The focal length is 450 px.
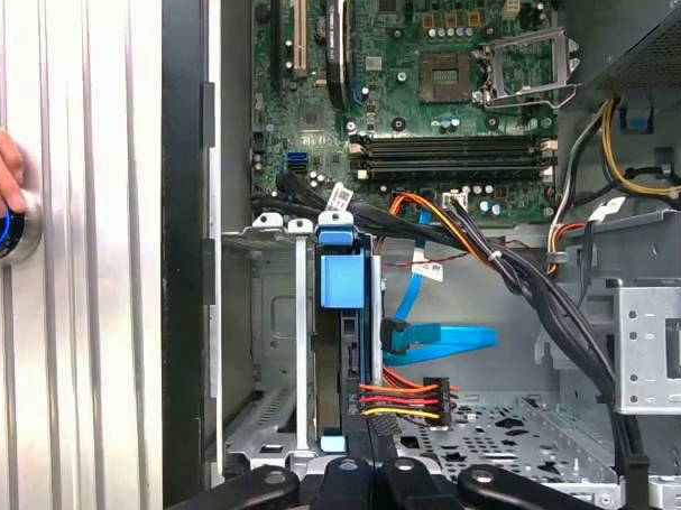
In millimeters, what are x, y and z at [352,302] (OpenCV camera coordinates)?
(6, 23, 221)

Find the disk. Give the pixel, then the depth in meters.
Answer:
(344, 294), 0.222 meters

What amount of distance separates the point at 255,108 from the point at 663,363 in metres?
0.33

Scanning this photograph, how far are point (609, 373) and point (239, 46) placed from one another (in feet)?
1.10

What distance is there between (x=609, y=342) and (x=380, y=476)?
31.4cm

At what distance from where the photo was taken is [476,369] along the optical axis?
373 mm

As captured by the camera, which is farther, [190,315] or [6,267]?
[6,267]

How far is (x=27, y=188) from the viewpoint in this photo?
39.8 centimetres

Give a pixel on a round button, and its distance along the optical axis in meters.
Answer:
(0, 232), 0.369 meters

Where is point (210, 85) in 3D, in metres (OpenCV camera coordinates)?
(-0.063, -0.082, 0.217)

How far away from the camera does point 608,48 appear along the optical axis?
0.30 m

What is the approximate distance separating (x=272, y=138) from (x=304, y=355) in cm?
21.1

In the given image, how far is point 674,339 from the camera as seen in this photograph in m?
0.21

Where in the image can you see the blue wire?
[442, 337]

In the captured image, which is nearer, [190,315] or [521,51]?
[190,315]

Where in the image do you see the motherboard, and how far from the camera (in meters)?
(433, 92), 0.365 meters

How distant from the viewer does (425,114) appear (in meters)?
0.37

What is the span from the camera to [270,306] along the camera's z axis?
1.244ft

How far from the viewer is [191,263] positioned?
20.9cm

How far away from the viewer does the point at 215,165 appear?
21.7 centimetres

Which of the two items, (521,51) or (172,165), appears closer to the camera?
(172,165)
